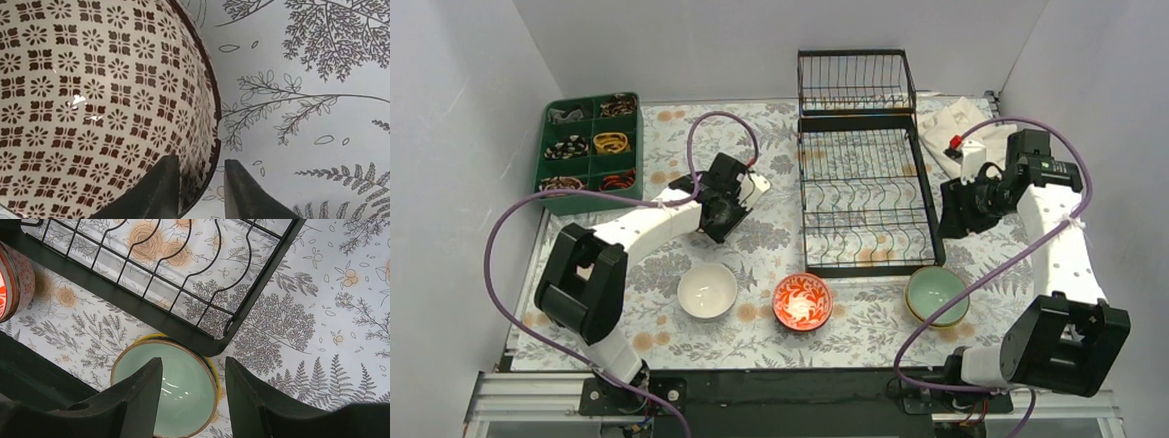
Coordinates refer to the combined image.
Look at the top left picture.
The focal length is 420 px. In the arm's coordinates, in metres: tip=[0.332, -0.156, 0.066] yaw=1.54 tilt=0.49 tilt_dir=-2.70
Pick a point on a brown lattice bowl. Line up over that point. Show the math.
Brown lattice bowl: at (54, 71)
Going straight down, the gripper lands at: (200, 167)
Gap right in the image ≈ -0.070 m
Gap up in the image ≈ 0.022 m
Image right, in the arm's axes = (cos(yaw), sin(yaw)) = (cos(1.54), sin(1.54)) = (0.031, 1.000)
Image up, in the arm's axes = (-sin(yaw), cos(yaw)) = (-1.000, 0.031)
Move = gap right · image right + gap up · image up = -0.070 · (0.031, 1.000) + 0.022 · (-1.000, 0.031) = (-0.024, -0.069) m
Target = tip + move = (0.332, -0.156) + (-0.024, -0.069) = (0.308, -0.225) m
Length of the move = √((-0.024)² + (-0.069)²) = 0.073 m
Lined up to begin with (within 0.02 m)? 0.073 ≥ 0.02, so no
